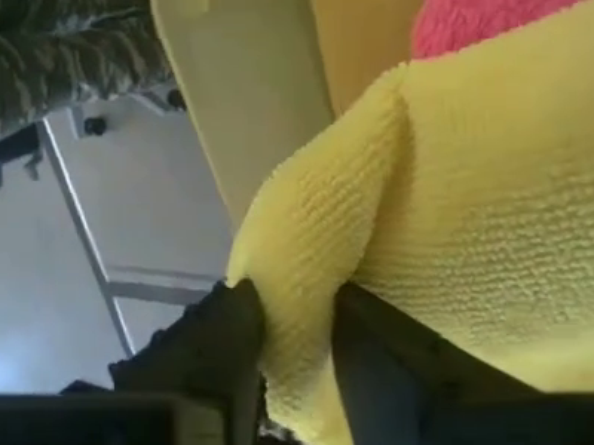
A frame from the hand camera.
Work out how much the end effector should move sideways and vertically to point at the yellow towel at (x=542, y=196).

4.6 cm right, then 2.7 cm up

